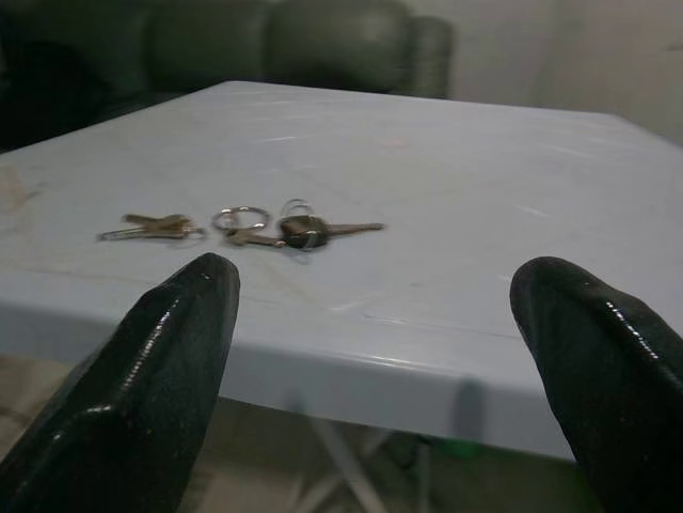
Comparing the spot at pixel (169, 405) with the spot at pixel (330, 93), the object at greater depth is the spot at pixel (330, 93).
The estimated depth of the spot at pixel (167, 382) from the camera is 65 millimeters.
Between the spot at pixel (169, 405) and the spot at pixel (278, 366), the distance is 158 millimeters.
